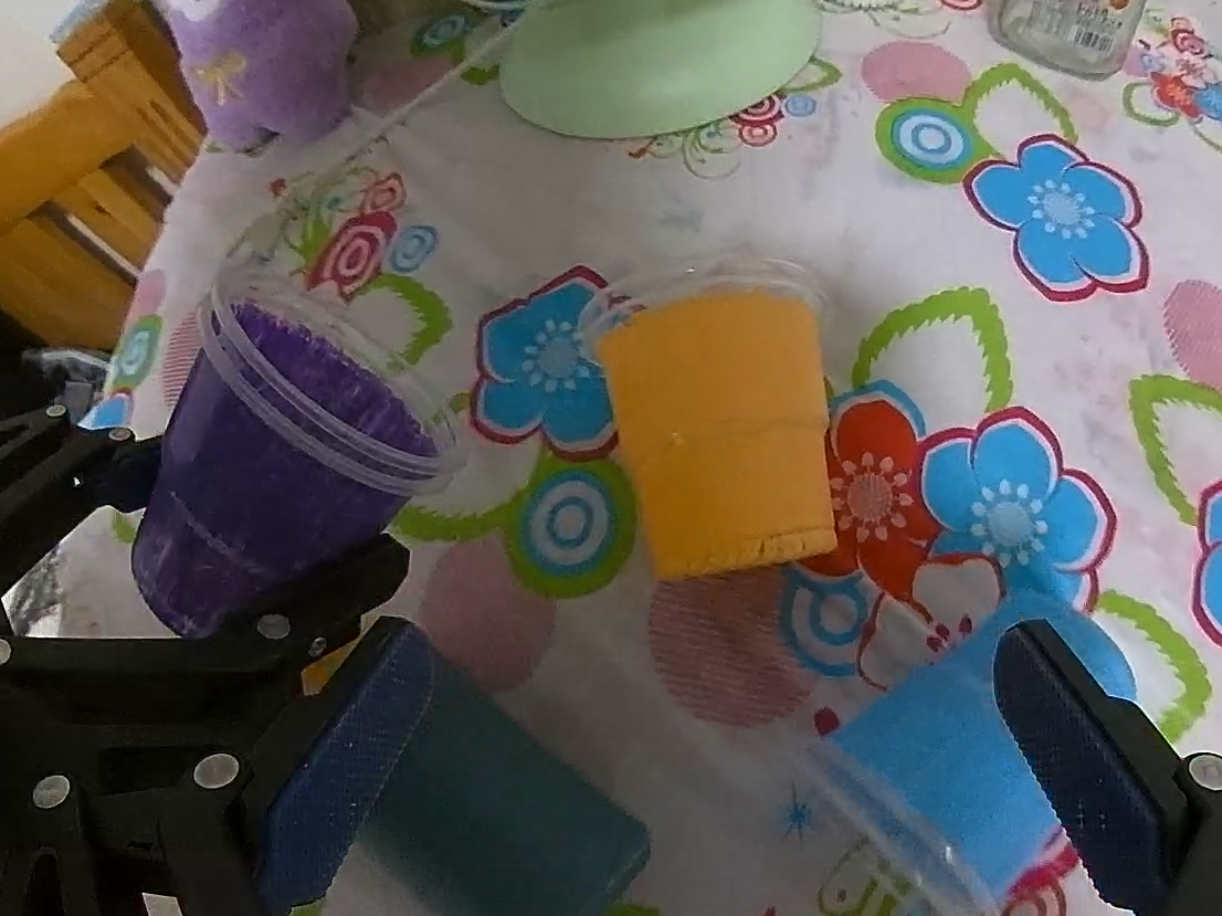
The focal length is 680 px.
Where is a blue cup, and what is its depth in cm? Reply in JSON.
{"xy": [939, 781], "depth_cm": 12.9}
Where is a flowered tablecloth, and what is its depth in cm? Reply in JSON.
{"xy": [1160, 339], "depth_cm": 23.0}
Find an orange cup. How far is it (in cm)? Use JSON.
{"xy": [718, 439], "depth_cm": 17.6}
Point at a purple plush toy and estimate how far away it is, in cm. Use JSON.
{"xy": [254, 19], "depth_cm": 26.7}
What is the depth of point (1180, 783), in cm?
6.1
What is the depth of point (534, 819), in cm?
15.3
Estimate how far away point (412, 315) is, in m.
0.278
